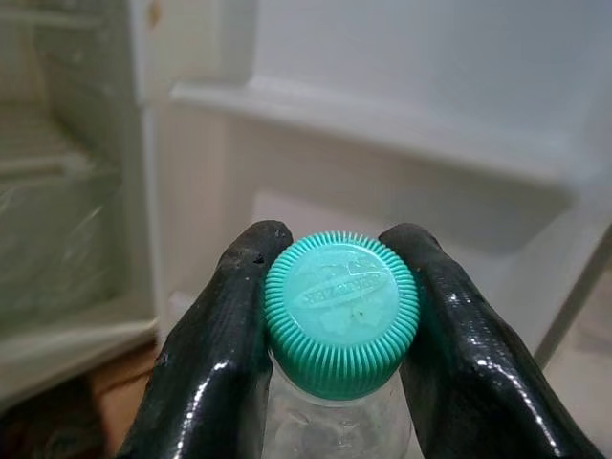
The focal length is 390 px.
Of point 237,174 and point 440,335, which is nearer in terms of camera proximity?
point 440,335

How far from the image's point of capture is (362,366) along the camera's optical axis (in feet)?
0.224

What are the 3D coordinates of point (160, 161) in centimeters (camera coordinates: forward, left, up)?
(33.9, 12.8, 5.7)

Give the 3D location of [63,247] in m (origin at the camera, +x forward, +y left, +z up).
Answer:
(0.527, 0.332, -0.030)

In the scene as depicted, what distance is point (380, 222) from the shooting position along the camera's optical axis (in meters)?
0.353

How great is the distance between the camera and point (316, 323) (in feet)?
0.231

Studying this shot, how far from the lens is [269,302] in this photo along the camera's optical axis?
0.073m

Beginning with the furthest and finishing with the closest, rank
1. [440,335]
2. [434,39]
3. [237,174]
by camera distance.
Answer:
[237,174] → [434,39] → [440,335]

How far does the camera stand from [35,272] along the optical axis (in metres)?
0.517

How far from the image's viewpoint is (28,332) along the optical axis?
0.520 meters

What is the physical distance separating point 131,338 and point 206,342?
1.891 feet

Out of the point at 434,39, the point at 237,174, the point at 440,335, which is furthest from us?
the point at 237,174

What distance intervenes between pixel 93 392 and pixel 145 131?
0.411 metres

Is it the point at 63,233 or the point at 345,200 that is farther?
the point at 63,233

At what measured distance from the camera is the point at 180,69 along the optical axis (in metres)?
0.315

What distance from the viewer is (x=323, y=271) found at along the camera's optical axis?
3.02 inches

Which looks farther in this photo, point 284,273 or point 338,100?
point 338,100

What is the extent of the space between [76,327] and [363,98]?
0.503 m

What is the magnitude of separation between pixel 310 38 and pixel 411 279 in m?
0.292

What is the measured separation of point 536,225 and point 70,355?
0.559 meters

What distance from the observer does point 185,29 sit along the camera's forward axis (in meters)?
0.310

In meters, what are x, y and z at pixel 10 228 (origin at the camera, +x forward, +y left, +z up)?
(0.470, 0.362, -0.003)

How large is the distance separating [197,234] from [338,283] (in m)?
0.350
